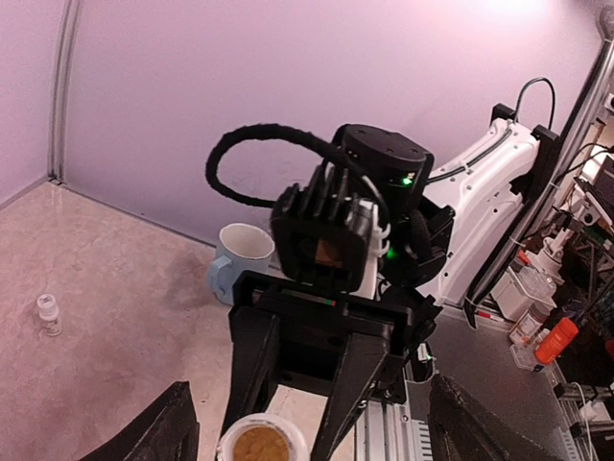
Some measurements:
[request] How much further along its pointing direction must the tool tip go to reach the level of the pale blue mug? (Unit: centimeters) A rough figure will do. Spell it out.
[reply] thirty-two centimetres
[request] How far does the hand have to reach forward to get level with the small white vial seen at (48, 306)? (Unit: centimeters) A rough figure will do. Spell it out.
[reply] nineteen centimetres
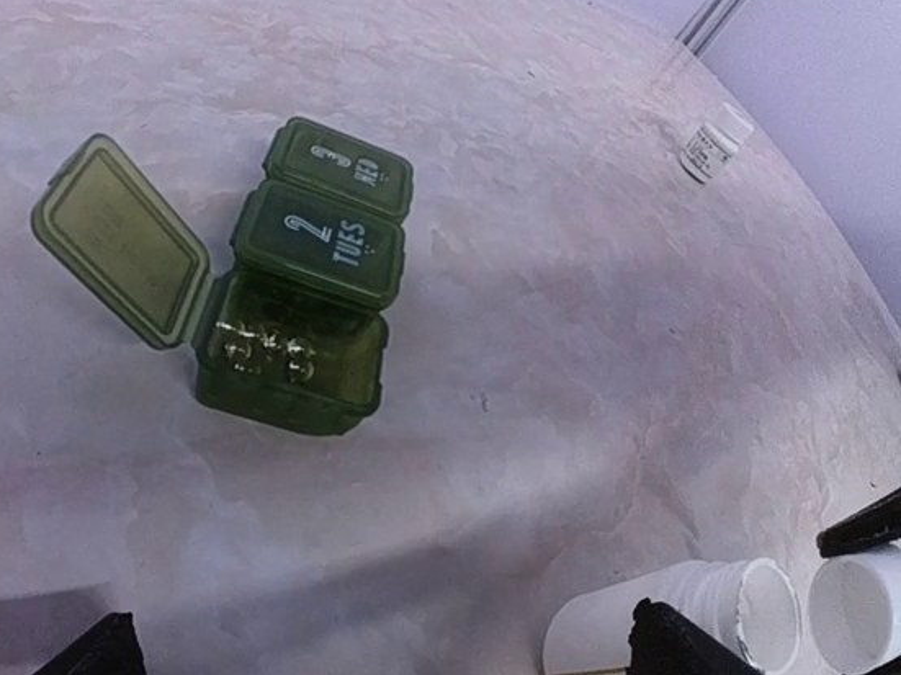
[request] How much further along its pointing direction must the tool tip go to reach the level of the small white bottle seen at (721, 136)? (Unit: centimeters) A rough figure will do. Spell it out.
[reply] twenty-six centimetres
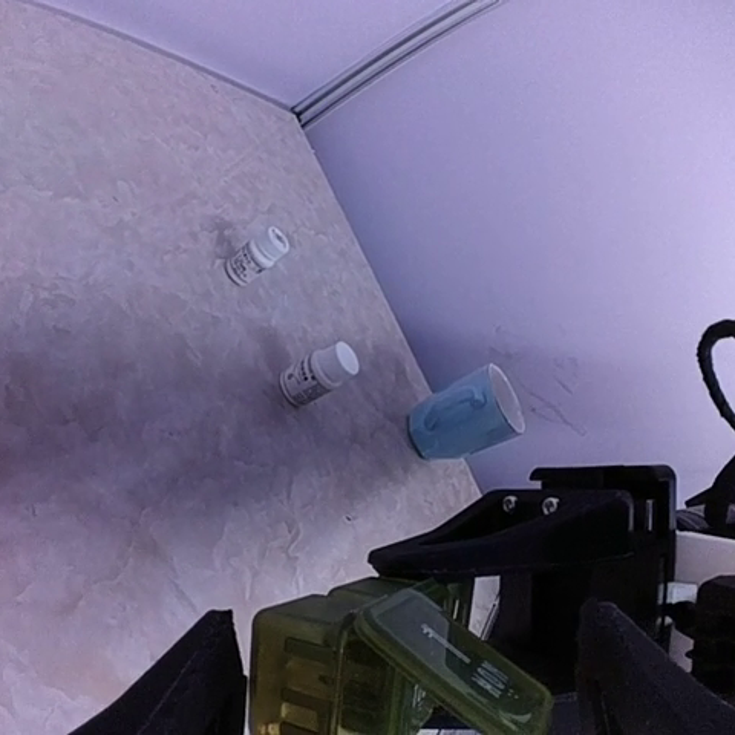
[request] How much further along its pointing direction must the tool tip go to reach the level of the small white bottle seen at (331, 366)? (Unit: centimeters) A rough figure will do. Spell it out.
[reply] thirty-one centimetres
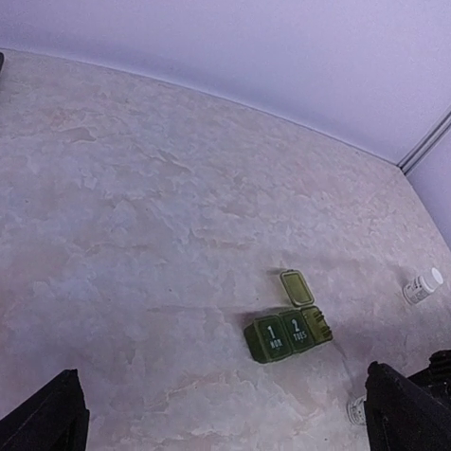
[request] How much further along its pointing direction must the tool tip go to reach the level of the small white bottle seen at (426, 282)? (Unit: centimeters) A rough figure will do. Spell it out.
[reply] twenty-eight centimetres
